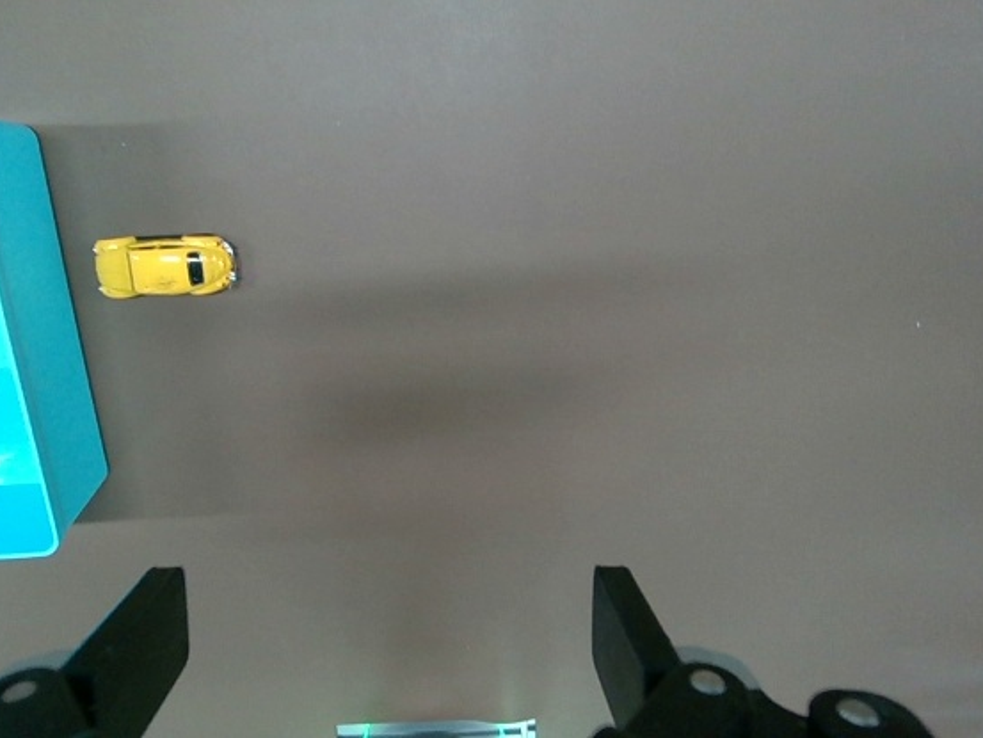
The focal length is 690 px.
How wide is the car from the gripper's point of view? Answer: 4.5 cm
